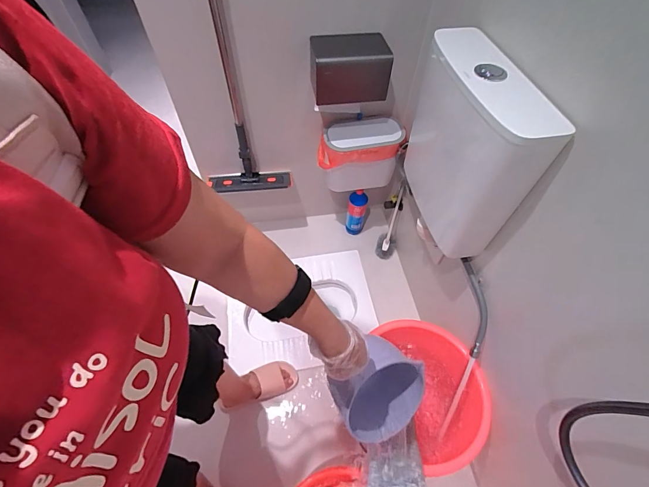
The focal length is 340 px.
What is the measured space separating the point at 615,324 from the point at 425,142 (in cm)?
70.4

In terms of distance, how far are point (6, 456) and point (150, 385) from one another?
0.207ft

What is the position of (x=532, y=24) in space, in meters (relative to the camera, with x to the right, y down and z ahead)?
(0.397, -0.418, 0.608)

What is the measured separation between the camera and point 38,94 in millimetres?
144

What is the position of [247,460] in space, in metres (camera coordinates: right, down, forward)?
(-0.235, 0.662, 1.085)

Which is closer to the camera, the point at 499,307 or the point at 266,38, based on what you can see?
the point at 499,307

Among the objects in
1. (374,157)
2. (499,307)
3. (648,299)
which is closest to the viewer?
(648,299)

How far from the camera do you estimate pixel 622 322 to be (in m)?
0.608

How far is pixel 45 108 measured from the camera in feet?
0.487

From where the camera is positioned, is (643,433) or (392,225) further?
(392,225)

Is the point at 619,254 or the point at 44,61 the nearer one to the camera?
the point at 44,61

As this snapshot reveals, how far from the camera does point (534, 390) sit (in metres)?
0.773

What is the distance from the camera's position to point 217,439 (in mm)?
1104

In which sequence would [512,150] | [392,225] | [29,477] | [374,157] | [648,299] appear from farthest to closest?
[392,225] → [374,157] → [512,150] → [648,299] → [29,477]

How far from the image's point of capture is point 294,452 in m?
1.079

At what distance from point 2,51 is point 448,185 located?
118.0 cm

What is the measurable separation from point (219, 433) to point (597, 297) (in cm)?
108.5

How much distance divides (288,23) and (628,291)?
3.586ft

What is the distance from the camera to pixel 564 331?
0.683m

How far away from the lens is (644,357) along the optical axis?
1.940 feet

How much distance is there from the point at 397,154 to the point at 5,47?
1.031 m

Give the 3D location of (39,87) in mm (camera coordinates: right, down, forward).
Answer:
(-123, -68, 144)

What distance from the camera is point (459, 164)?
108.4cm
